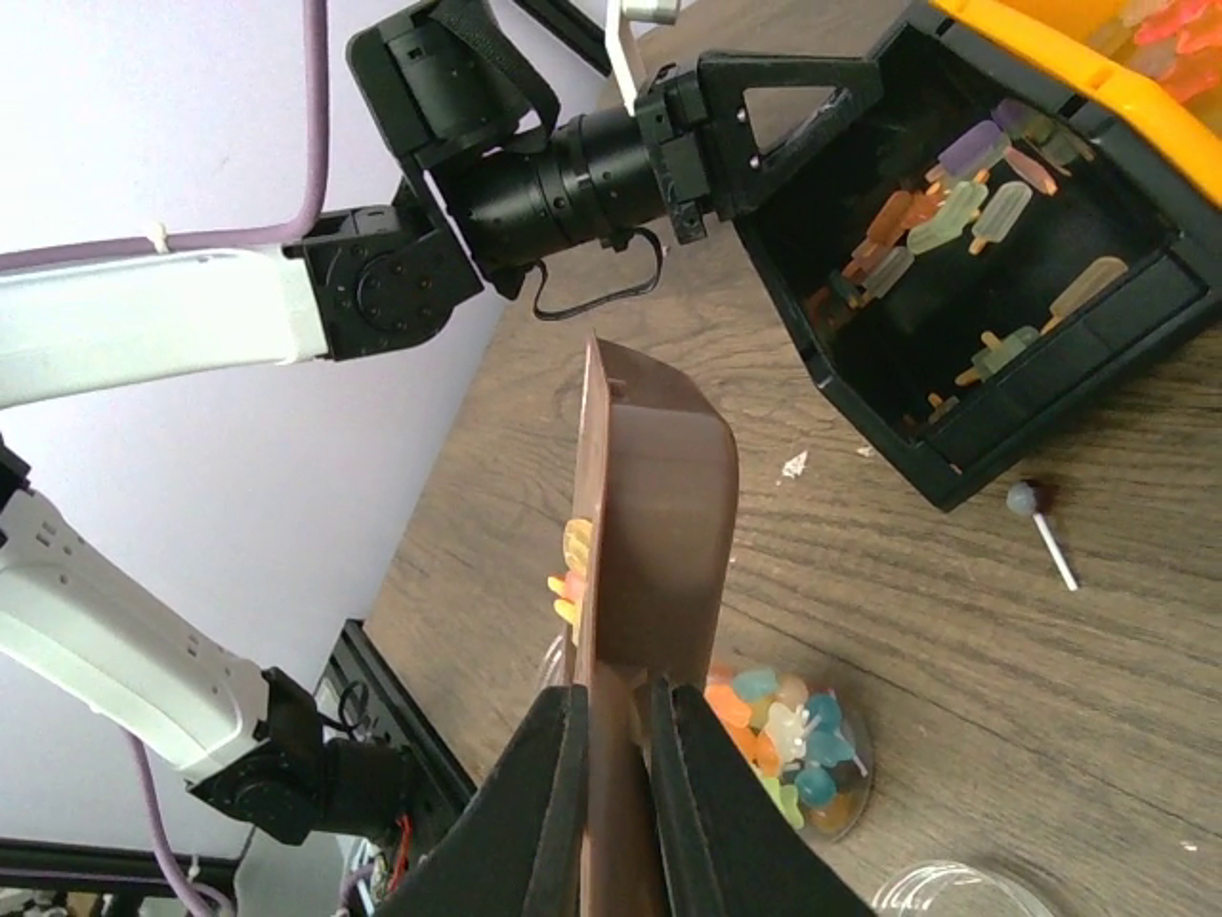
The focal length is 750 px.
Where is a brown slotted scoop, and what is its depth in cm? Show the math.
Location: (655, 486)
Endpoints: (581, 626), (712, 638)
Apparent size = √((712 − 581)² + (638 − 626)²) = 132 px
True size ≈ 2.1 cm
Depth = focal length × true size / apparent size = 750 × 2.1 / 132 = 11.9 cm
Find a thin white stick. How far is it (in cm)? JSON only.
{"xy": [1041, 524], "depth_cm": 26.4}
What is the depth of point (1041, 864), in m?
0.229
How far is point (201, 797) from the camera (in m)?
0.459
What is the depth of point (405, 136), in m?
0.333
